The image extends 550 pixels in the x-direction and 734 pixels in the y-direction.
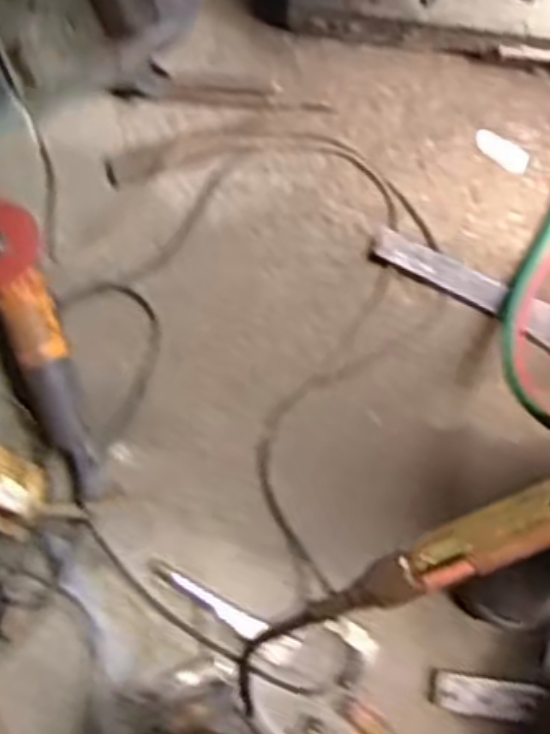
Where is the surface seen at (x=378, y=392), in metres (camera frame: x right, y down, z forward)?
(0.124, 0.029, 1.249)

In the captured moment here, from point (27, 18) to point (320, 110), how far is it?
0.688m

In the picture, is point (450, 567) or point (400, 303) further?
point (400, 303)

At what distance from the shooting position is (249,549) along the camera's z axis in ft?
3.982

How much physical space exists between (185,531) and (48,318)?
0.292m

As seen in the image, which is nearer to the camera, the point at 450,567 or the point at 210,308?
the point at 450,567

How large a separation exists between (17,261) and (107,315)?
128 mm

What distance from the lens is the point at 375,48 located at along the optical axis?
1.277m

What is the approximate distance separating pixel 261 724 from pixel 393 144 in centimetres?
69.0

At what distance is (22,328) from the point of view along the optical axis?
118.9 centimetres

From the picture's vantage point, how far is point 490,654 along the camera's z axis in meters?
1.210

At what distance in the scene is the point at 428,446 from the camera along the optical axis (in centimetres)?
123.7

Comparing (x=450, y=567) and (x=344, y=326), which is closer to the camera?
(x=450, y=567)

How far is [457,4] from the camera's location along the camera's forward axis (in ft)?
3.929

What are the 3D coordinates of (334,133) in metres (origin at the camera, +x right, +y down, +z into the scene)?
(0.074, -0.289, 1.267)

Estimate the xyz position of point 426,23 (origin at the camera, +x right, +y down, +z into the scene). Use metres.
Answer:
(0.181, -0.408, 1.203)

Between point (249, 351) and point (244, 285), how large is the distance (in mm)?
80

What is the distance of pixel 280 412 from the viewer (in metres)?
1.247

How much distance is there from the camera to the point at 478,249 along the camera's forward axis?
1262 mm

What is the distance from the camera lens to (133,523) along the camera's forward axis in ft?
3.985

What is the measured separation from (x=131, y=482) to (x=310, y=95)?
51.6 centimetres
